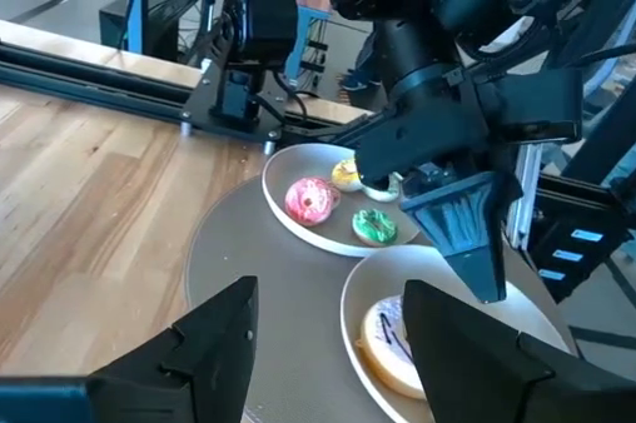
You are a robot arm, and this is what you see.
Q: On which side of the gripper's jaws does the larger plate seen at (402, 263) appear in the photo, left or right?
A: right
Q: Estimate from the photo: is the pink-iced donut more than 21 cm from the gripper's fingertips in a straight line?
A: Yes.
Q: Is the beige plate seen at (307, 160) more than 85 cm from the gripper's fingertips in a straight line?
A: No.
